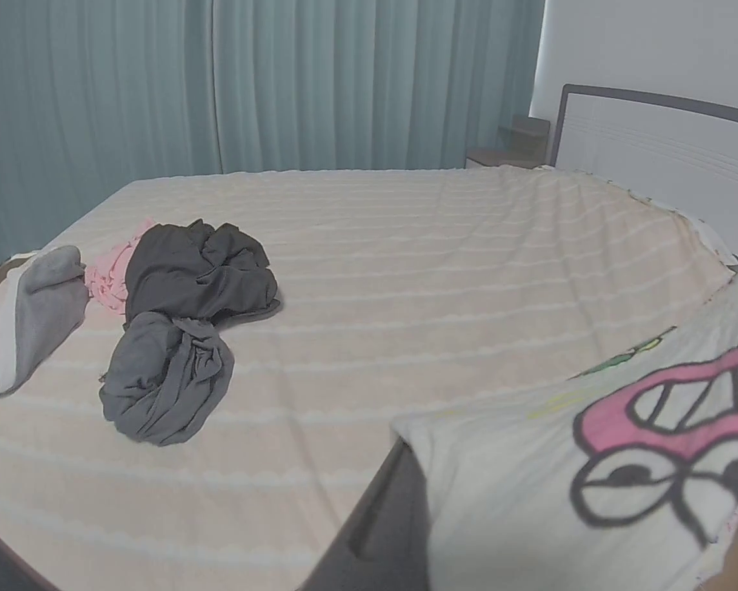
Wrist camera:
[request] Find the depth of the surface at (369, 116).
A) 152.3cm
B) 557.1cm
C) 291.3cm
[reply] A
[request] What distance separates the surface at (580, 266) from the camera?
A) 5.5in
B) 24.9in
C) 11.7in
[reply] B
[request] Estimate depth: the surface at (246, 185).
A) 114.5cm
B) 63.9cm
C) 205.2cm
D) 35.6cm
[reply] A
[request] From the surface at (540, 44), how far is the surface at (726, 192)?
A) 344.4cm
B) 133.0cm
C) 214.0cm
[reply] B
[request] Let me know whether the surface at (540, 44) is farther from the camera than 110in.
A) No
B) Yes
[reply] A
